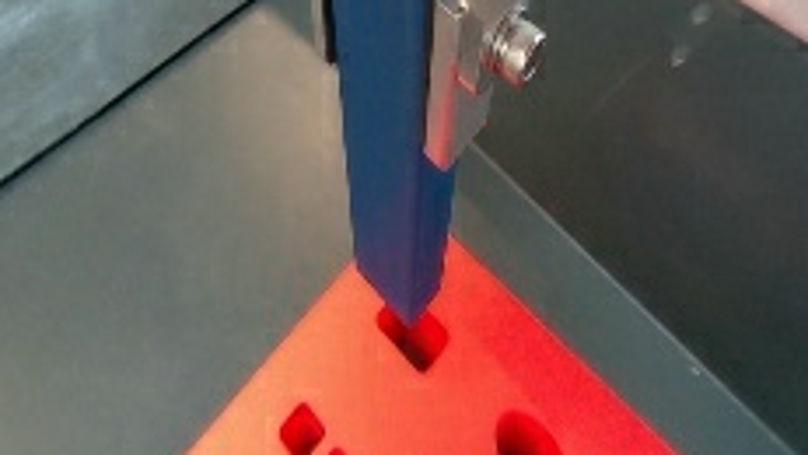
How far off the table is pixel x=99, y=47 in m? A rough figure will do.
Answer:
0.03 m
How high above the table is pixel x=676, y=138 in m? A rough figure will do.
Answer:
0.08 m
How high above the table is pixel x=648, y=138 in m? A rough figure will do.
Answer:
0.07 m
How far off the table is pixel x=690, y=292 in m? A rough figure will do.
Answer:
0.03 m
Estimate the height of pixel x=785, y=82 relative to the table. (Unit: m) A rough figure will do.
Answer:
0.13 m
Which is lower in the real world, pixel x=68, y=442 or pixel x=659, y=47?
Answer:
Pixel x=68, y=442
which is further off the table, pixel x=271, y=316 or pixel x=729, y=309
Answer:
Pixel x=729, y=309
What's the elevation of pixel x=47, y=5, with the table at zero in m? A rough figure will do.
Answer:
0.05 m
